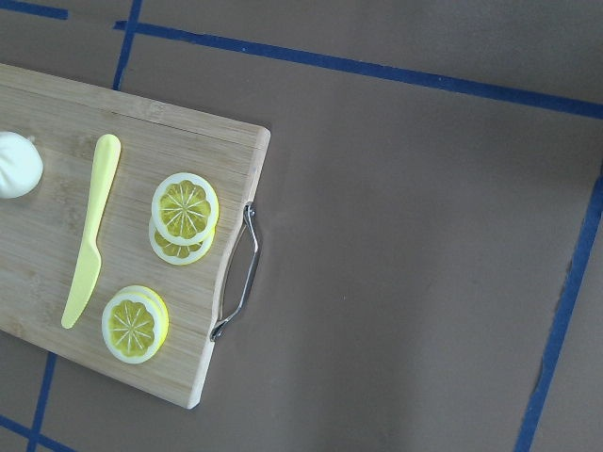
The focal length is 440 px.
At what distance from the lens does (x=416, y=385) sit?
332 millimetres

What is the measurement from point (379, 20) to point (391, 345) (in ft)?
0.83

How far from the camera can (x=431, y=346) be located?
1.080 feet

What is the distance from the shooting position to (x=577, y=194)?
1.004 feet

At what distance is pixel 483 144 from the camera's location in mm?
321

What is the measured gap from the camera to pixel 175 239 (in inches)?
13.91

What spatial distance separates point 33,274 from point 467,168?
385 mm

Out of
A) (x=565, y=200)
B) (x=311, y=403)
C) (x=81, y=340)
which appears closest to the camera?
(x=565, y=200)

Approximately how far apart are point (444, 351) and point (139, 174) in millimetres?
284

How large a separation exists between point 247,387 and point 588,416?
25.4 cm

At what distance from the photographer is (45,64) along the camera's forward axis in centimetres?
41.5

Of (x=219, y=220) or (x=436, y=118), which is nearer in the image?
(x=436, y=118)

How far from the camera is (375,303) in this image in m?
0.34

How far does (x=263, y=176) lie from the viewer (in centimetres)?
36.2

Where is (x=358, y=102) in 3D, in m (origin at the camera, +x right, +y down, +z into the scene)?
(0.044, -0.097, 0.343)

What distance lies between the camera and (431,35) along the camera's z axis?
0.33 metres

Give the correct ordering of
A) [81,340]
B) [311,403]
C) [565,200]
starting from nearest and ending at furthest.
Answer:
[565,200]
[311,403]
[81,340]

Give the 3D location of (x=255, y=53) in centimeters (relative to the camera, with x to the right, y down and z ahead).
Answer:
(-3.9, -14.3, 36.4)

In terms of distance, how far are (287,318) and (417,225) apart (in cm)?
12.8

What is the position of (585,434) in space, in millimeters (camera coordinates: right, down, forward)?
(198, 148, 304)

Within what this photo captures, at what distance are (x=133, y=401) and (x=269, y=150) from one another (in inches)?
10.00

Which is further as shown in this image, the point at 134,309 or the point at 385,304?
the point at 134,309

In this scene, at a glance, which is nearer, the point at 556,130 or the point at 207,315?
the point at 556,130
